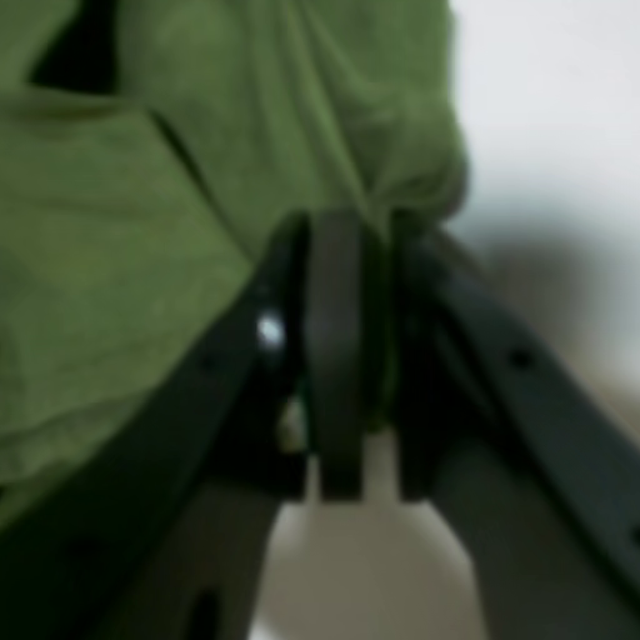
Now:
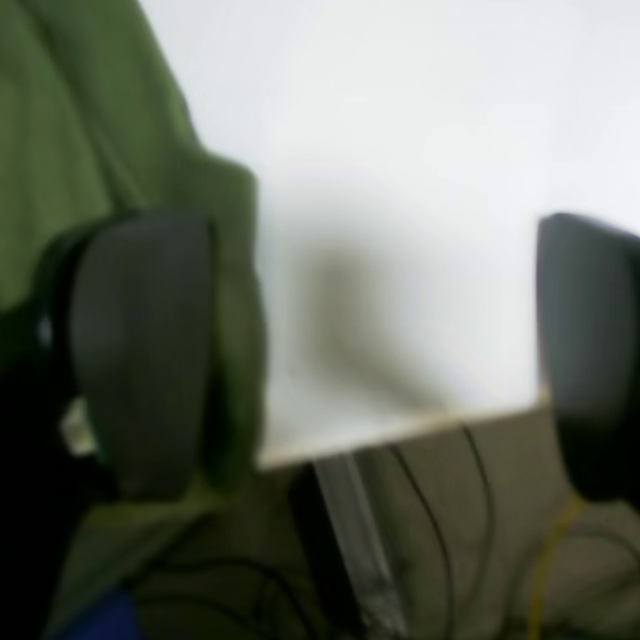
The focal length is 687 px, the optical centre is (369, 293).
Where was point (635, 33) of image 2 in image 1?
out of view
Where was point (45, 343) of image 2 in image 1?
on the gripper
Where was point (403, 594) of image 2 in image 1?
out of view
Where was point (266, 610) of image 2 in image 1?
out of view
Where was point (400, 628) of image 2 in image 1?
out of view
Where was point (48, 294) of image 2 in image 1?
on the gripper
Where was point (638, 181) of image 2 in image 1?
out of view
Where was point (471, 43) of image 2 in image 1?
out of view
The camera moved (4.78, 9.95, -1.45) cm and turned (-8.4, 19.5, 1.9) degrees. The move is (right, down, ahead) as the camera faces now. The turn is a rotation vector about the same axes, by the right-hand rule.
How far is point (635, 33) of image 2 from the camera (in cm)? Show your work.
Same point in image 1: out of view, so can't triangulate
Depth by eye ≈ 11.8 cm
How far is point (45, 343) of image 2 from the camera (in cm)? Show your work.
Same point in image 1: it moves with the camera, so can't triangulate
Depth by eye ≈ 8.0 cm
